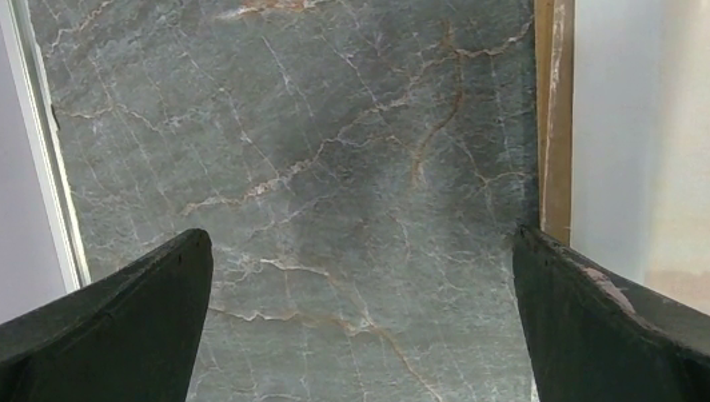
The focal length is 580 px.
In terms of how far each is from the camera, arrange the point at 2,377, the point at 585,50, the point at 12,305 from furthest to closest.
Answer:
the point at 12,305 → the point at 585,50 → the point at 2,377

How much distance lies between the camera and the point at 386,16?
0.146m

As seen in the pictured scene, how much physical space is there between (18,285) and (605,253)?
283mm

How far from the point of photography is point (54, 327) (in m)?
0.086

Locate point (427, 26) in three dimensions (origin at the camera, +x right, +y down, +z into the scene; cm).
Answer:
(1.8, -4.4, 14.2)

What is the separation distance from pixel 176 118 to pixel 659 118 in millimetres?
141

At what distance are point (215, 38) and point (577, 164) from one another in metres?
0.109

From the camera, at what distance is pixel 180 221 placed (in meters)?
0.203

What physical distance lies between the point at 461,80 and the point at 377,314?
0.077 metres

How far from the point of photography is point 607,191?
0.438ft

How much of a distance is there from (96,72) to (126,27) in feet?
0.074

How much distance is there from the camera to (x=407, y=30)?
14.5 cm

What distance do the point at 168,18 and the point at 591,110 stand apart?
0.413 ft

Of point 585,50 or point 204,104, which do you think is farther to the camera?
point 204,104

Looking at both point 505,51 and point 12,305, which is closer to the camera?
point 505,51

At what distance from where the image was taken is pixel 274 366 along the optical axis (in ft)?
0.679

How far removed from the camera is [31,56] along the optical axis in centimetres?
22.4

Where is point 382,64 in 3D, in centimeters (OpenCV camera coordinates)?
(0.7, -3.6, 15.1)

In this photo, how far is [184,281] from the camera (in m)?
0.127

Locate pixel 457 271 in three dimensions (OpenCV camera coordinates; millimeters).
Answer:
(29, 20, 162)

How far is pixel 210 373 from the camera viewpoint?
0.224m

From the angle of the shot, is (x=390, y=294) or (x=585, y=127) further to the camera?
(x=390, y=294)

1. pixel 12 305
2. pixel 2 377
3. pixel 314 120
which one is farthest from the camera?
pixel 12 305
